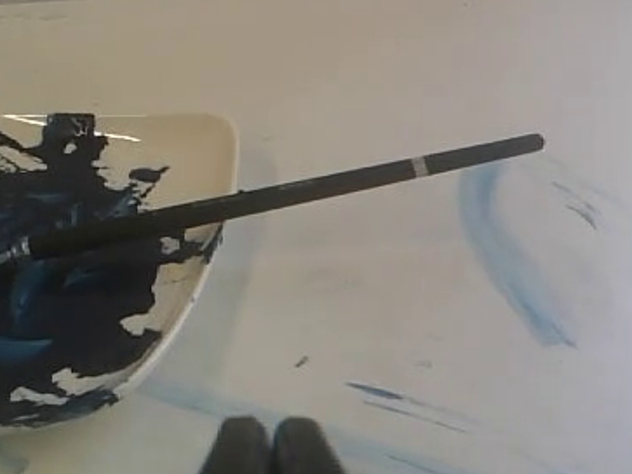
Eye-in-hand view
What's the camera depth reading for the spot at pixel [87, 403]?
0.308 meters
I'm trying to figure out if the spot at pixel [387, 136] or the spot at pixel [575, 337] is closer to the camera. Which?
The spot at pixel [575, 337]
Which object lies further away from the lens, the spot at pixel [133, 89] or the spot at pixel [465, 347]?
The spot at pixel [133, 89]
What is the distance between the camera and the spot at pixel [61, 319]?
0.372 meters
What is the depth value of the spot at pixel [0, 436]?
0.325 meters
